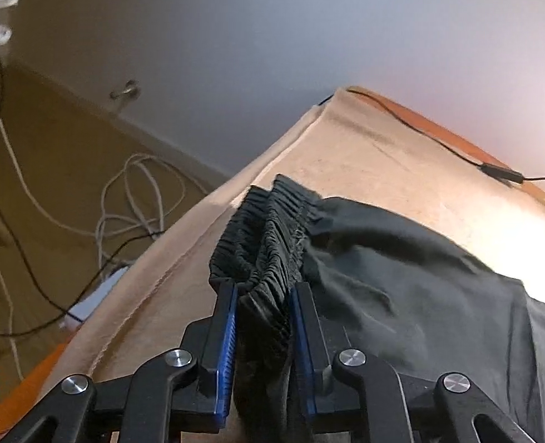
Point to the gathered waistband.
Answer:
(271, 234)

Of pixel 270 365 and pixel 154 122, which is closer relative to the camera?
pixel 270 365

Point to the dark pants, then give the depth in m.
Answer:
(439,307), 0.162 m

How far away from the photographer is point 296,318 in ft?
0.32

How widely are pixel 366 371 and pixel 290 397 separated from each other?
2.20 inches

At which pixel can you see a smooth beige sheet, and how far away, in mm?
[382,163], 312 mm

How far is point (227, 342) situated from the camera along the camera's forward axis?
8.4 cm

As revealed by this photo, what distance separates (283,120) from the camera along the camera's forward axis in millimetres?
645

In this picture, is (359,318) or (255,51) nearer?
(359,318)

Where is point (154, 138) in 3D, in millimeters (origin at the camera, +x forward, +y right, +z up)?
(796, -293, 203)

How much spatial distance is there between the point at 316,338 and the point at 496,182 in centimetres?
42.1

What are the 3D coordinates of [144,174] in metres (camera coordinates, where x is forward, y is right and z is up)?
(0.738, -0.292, 0.106)

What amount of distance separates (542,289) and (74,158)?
0.88 metres

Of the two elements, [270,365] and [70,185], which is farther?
[70,185]

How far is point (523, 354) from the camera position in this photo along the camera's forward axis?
0.15m

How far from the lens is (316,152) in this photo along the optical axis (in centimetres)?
29.0

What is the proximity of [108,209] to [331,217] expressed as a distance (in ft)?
1.90

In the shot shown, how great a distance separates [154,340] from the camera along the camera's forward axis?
135mm

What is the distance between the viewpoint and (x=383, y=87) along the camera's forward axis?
20.71 inches

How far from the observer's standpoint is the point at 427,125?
0.44 metres
